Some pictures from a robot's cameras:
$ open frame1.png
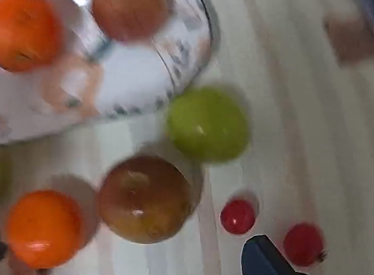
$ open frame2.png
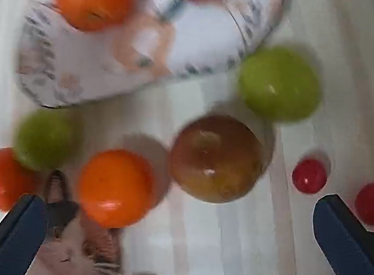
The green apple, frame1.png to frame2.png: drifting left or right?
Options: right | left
right
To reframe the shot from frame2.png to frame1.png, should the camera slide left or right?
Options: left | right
right
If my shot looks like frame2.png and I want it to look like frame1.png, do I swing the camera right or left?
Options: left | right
right
